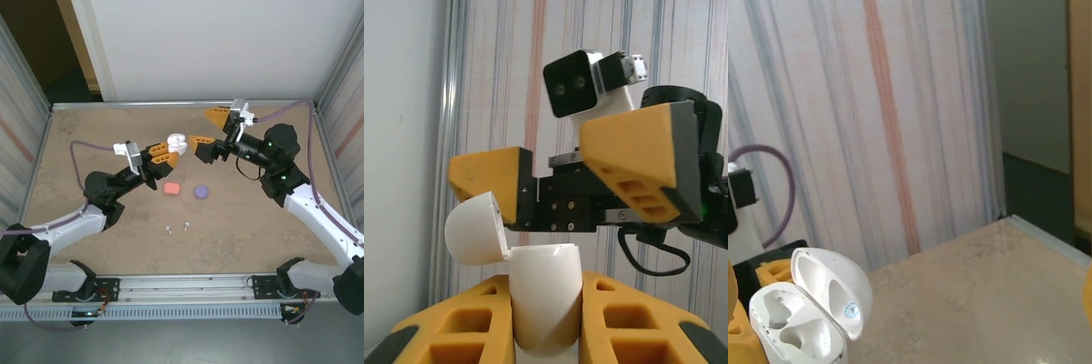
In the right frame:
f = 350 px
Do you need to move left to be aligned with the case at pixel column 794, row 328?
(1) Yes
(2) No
1
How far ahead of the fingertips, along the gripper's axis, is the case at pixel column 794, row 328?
15 mm
